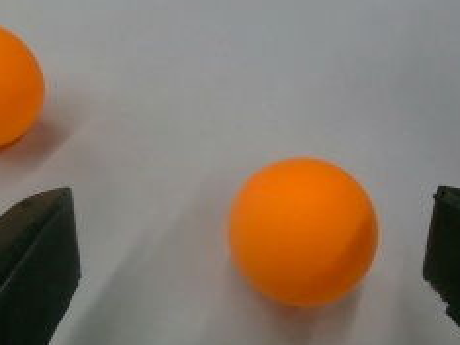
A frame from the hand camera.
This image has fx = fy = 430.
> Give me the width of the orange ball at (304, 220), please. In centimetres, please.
3.7
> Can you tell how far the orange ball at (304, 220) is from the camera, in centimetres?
10.1
